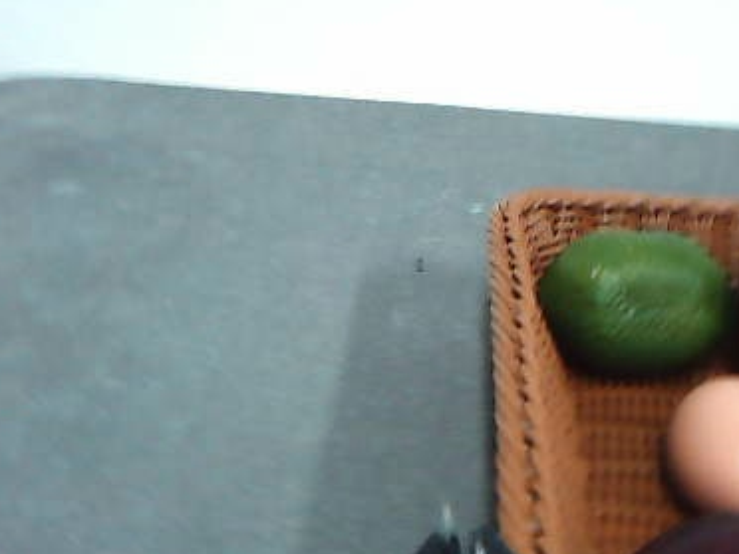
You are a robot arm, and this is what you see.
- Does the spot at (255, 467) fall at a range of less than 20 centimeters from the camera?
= No
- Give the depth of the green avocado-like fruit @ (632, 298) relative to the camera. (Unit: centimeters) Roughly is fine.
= 34
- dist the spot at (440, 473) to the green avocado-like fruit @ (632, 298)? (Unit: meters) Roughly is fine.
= 0.10
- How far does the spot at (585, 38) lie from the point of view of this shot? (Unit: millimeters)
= 706
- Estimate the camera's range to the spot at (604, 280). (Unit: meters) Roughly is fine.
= 0.34
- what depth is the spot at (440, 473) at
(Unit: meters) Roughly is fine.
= 0.33
